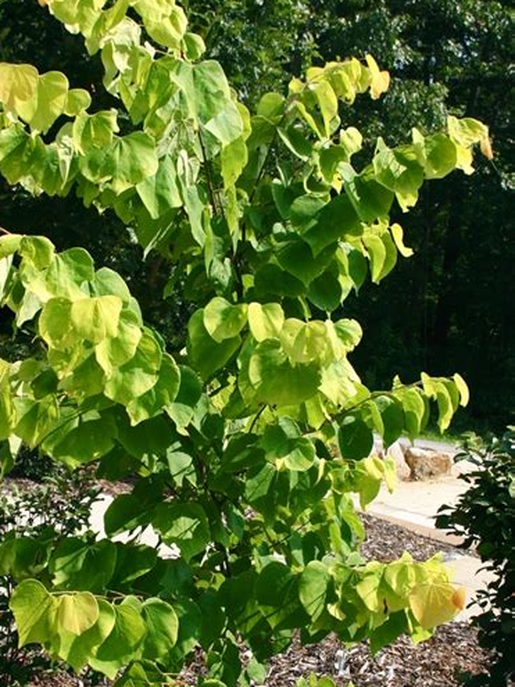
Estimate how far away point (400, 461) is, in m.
9.87
